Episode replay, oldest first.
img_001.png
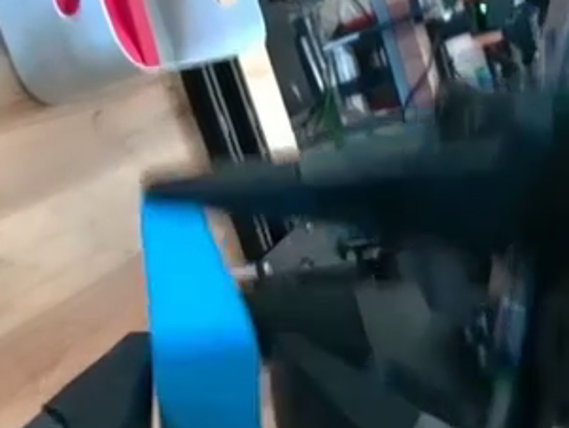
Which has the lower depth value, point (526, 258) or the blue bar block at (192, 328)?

blue bar block at (192, 328)

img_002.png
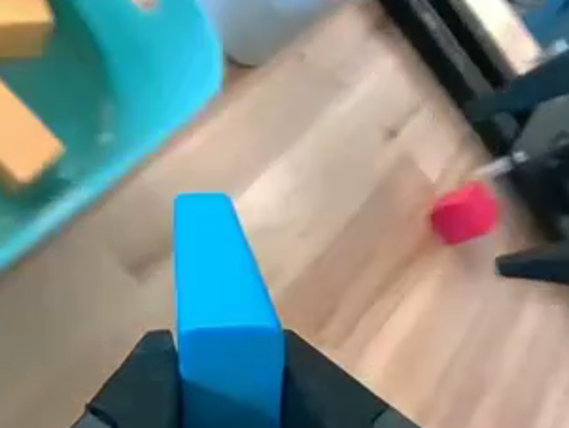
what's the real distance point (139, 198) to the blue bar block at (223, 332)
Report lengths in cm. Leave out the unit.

23.4

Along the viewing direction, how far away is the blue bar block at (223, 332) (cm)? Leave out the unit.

8.5

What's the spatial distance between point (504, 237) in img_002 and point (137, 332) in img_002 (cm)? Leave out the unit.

32.7

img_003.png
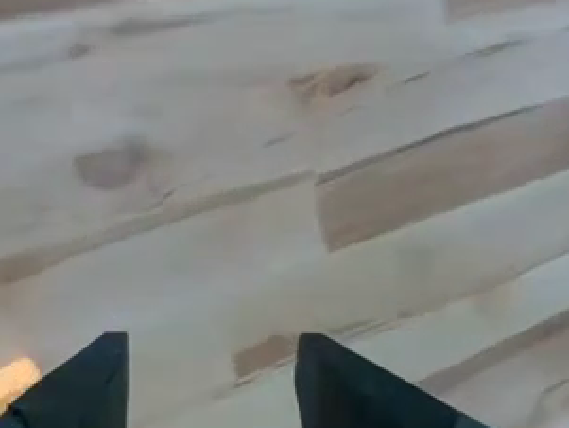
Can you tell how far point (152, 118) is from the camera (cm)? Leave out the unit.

26.1

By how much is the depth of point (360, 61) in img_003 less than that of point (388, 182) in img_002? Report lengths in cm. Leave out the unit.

11.8

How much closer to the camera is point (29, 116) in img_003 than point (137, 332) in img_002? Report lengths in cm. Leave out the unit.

4.8

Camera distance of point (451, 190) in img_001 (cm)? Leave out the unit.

15.7

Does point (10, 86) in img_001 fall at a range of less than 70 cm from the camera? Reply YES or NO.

YES

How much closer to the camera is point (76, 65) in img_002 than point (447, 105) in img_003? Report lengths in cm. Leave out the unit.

5.8

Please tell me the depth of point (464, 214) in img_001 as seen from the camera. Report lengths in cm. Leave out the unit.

16.0

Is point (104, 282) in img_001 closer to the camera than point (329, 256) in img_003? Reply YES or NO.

NO

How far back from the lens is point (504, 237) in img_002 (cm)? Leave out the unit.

50.6

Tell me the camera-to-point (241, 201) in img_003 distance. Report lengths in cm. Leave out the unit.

28.7

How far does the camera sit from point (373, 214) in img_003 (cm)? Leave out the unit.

33.2

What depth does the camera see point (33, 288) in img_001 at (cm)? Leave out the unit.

32.4

